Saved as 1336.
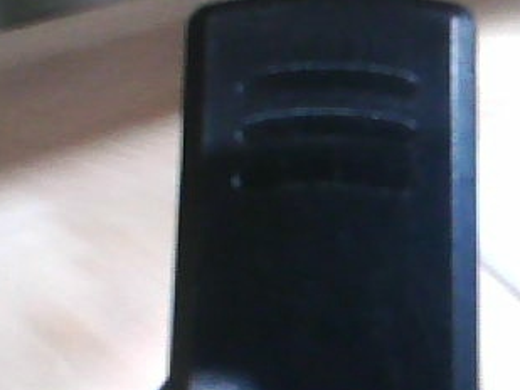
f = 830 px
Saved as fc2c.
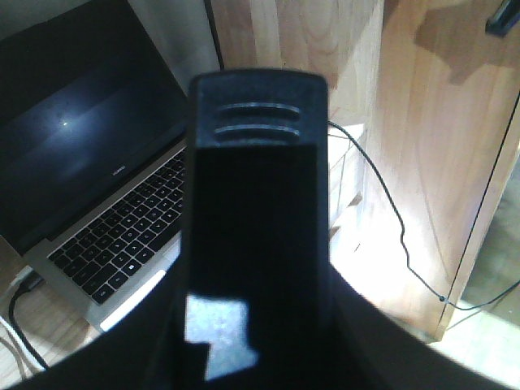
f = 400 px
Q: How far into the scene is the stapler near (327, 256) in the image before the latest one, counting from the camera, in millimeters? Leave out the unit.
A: 89
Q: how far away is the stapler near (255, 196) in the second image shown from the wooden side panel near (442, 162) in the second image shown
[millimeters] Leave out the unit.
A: 753
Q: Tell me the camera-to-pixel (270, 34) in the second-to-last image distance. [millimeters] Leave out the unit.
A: 94
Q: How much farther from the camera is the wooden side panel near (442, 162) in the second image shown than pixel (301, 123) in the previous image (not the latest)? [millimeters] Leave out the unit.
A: 660
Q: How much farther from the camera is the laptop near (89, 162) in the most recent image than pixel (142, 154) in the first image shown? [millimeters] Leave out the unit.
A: 246
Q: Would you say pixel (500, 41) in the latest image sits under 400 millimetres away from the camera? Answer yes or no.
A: No
